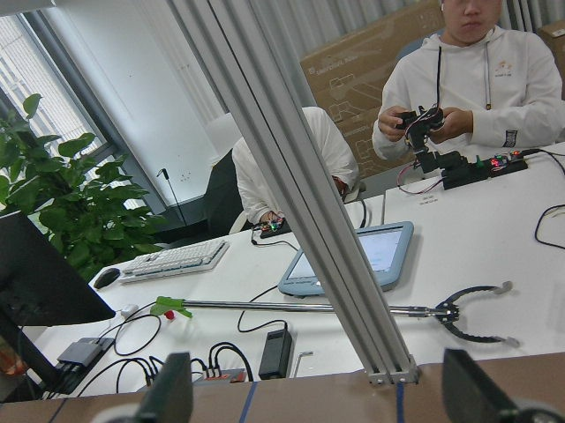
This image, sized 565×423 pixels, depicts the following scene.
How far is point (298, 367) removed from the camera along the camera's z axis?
0.771 metres

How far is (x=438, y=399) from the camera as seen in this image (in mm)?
519

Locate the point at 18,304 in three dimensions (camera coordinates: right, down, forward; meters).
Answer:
(-0.676, 0.237, 1.041)

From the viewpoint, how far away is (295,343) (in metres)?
0.828

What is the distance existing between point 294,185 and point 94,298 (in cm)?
71.3

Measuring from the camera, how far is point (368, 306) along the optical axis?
0.501 metres

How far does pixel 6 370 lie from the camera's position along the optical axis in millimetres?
1129

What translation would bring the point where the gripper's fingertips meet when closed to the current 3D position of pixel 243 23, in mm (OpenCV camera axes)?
(-48, -225, 204)

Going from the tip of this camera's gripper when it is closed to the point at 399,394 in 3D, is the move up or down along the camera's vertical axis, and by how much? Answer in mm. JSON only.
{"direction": "down", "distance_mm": 186}

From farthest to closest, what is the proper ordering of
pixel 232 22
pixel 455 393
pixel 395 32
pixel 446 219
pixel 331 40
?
pixel 331 40 > pixel 395 32 > pixel 446 219 > pixel 232 22 > pixel 455 393

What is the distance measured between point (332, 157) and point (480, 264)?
84.5 cm

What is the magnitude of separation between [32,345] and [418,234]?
1012 mm

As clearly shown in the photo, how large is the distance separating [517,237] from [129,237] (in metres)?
2.661

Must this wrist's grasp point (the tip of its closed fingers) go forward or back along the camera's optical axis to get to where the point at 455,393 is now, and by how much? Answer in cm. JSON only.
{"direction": "back", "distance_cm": 2.6}

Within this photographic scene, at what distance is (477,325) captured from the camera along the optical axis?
0.682m

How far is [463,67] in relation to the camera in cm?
131.5

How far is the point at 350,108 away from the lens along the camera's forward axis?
2859mm

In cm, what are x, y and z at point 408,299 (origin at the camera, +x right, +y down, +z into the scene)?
(24.1, 17.1, 79.9)

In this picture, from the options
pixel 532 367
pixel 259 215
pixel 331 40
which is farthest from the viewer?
pixel 331 40

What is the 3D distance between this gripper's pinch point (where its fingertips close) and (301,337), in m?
0.704

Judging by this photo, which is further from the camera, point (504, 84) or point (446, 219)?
point (504, 84)

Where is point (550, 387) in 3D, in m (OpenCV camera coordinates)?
(0.310, 0.205, 0.474)

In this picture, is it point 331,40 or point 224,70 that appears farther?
point 331,40

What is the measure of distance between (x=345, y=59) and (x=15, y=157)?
7.271 feet

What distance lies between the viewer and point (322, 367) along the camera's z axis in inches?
29.34

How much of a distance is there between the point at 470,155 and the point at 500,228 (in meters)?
0.424

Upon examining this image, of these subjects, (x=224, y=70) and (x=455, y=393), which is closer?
(x=455, y=393)
